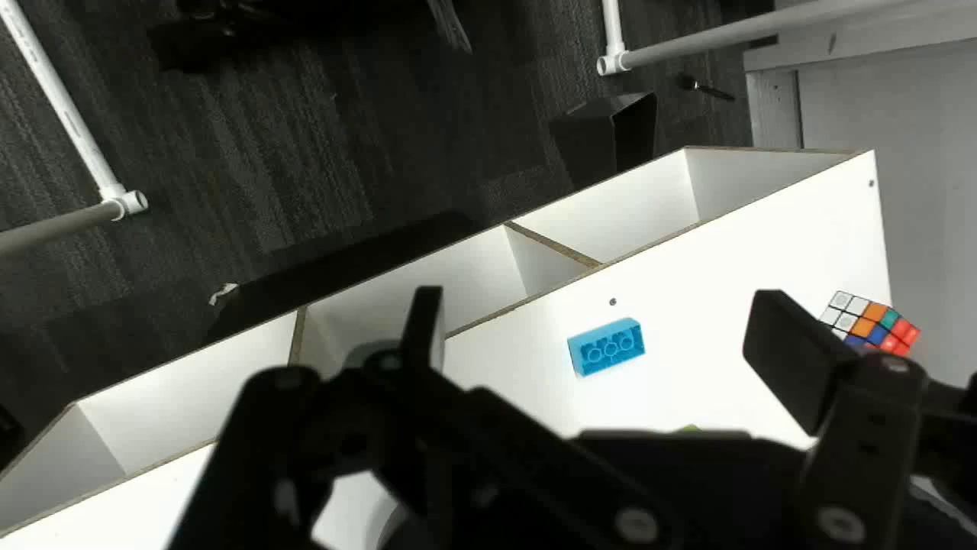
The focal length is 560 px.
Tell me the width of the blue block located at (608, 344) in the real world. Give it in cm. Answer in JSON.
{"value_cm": 3.7}
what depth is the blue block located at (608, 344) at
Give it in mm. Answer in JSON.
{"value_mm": 511}
